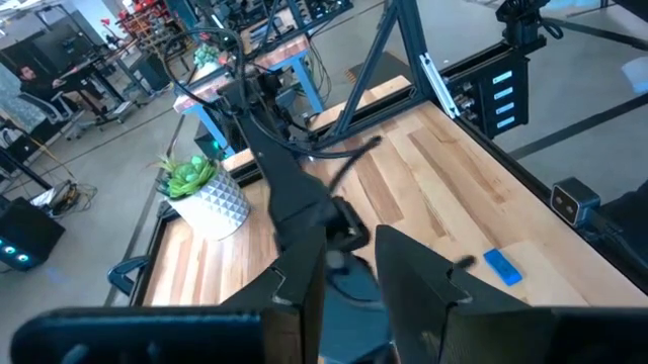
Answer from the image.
Is the spot at <478, 154> further away from the camera than the eraser seen at <501, 268>? yes
Does the spot at <459, 28> fall at a range of less than 5 m from the camera? yes
Which is further into the scene, the spot at <63, 129> or the spot at <310, 15>? Reply in plain English. Probably the spot at <63, 129>.
Depth reading at the spot at <433, 165>? Reply in plain English. Approximately 0.61 m.
Depth reading at the spot at <520, 113>? Reply in plain English. Maybe 0.82 m.
What is the distance between the camera and the spot at <563, 132>? Reply in plain English. 1.69 m, roughly.
In three-dimensional space, how far apart are the spot at <63, 129> and the spot at <478, 154>? Reply in plain English. Looks like 6.47 m.
